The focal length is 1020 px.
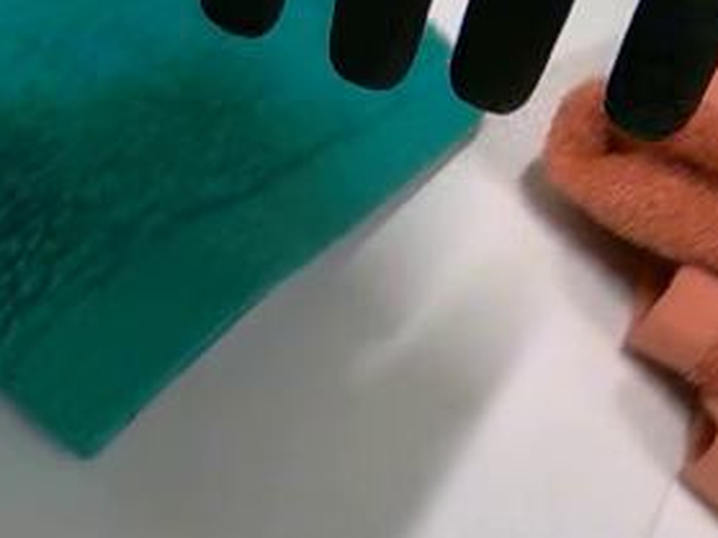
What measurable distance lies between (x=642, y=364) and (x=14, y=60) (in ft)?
0.54

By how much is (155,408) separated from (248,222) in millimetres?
54

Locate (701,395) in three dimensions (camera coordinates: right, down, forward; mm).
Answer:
(83, 31, 255)

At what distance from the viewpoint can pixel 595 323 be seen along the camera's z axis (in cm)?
25.7

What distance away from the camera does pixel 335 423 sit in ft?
0.60

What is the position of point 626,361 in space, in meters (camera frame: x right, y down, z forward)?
(0.064, 0.023, 0.254)

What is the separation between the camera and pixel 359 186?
231mm

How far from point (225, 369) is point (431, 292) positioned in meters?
0.07

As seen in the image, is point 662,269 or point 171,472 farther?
point 662,269

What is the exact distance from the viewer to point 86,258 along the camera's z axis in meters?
0.17

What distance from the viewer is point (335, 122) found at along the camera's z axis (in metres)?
0.24

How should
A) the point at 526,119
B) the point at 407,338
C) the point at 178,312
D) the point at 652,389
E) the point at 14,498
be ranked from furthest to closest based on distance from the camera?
the point at 526,119 → the point at 652,389 → the point at 407,338 → the point at 178,312 → the point at 14,498

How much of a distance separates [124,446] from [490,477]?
77 mm

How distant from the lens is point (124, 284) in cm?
17.1

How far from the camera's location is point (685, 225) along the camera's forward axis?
0.25 m

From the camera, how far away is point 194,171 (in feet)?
0.66

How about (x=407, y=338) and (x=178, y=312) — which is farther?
(x=407, y=338)
